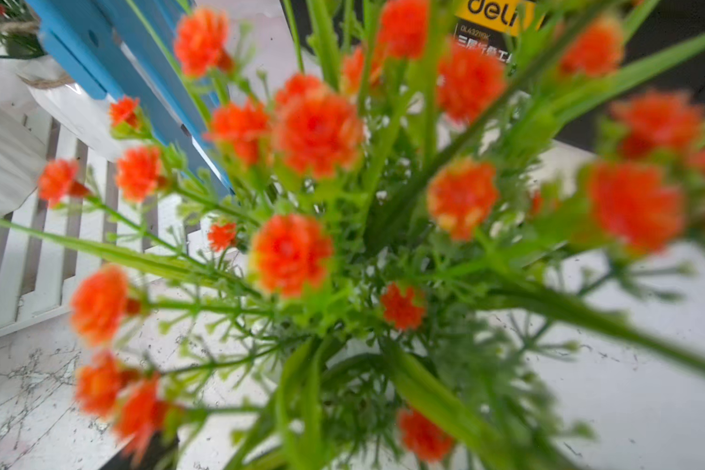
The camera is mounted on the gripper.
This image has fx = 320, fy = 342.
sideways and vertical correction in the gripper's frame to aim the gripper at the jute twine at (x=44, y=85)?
The gripper should go 0.177m left and 0.085m up.
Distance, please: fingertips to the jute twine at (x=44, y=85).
Looks like 0.248m.
